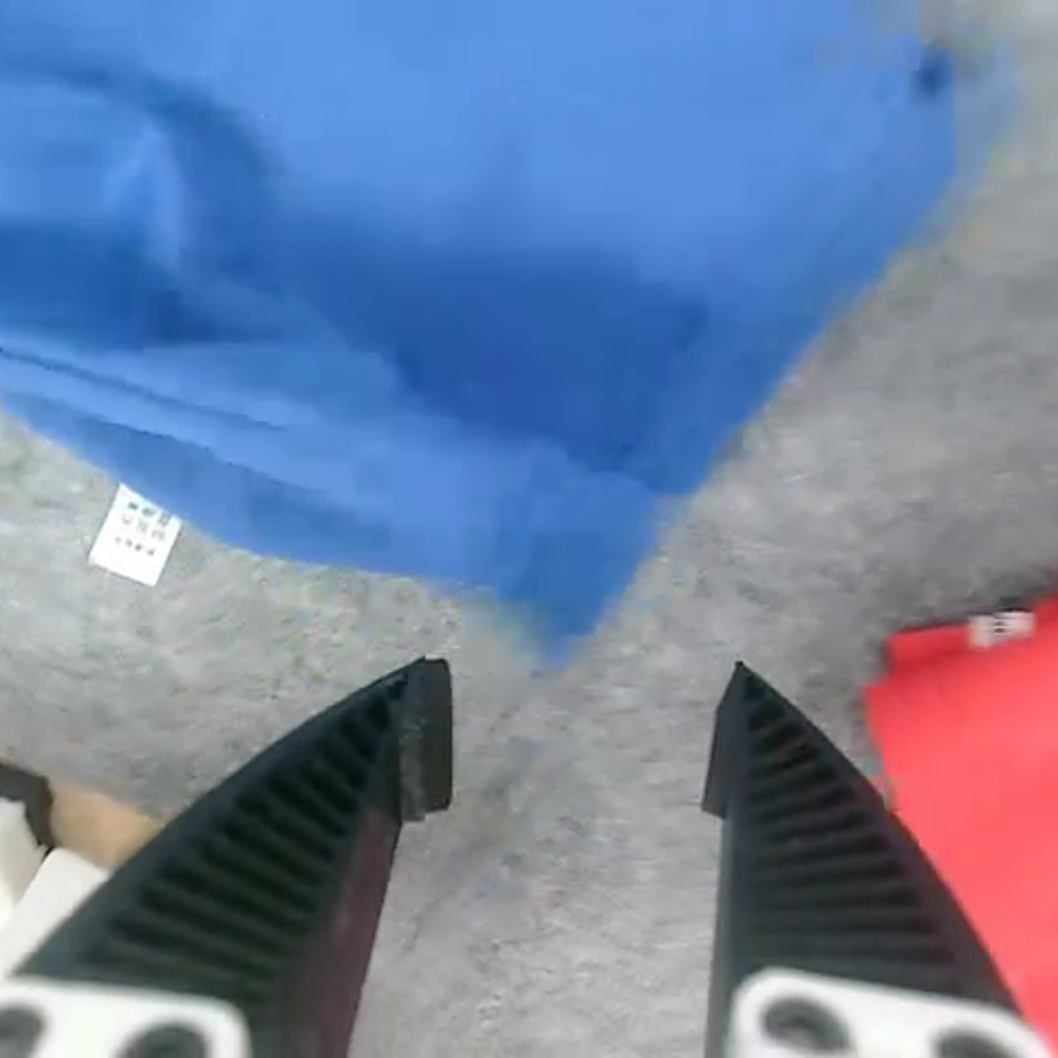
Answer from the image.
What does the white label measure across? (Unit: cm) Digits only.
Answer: 1.6
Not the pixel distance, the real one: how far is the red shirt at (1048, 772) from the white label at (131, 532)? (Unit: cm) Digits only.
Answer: 19.8
